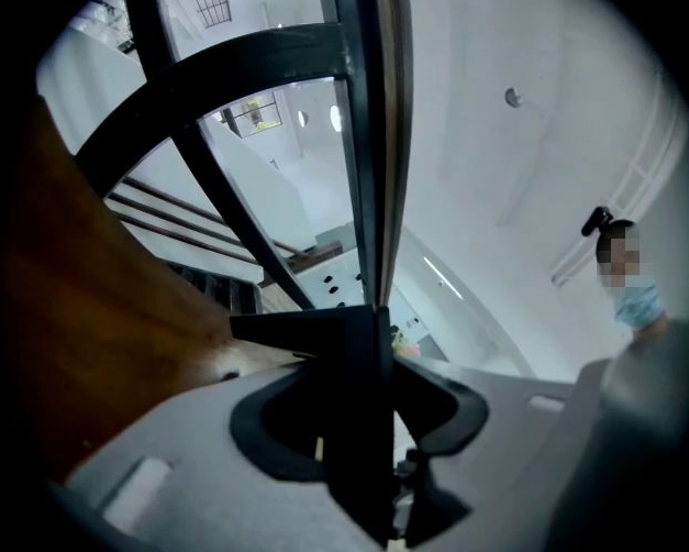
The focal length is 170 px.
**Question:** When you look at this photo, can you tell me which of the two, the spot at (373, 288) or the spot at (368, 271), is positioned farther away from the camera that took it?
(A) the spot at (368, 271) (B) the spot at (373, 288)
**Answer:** B

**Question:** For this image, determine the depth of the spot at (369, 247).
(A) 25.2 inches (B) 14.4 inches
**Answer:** B

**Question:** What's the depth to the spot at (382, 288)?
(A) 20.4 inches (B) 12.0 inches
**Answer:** A

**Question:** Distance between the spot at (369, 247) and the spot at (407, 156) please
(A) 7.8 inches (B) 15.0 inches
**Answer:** A

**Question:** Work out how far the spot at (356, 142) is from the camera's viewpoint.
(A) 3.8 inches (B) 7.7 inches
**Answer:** B

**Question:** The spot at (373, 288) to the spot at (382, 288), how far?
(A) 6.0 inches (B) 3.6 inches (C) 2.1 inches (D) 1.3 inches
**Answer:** D

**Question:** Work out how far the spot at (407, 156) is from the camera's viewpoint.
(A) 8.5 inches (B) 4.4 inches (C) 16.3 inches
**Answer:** A

